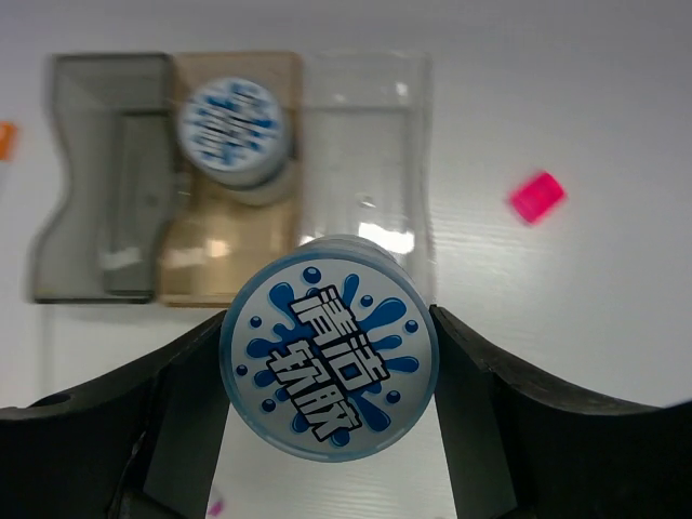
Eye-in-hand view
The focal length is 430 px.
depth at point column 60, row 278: 26.7 cm
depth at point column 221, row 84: 25.6 cm
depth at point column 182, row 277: 26.9 cm
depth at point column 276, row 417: 12.2 cm
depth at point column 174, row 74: 26.6 cm
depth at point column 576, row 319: 30.6 cm
